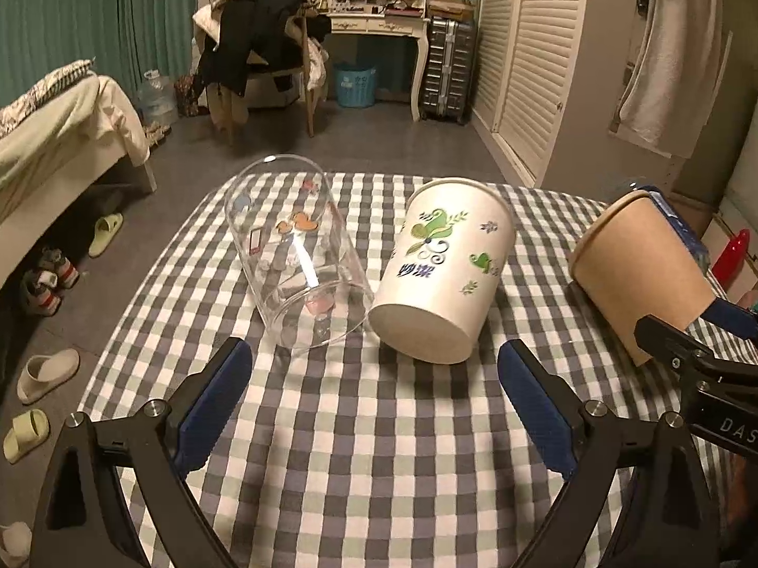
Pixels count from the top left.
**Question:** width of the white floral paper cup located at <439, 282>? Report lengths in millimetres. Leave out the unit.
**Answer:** 53

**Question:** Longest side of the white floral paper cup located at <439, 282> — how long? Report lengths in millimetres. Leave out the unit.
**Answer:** 98

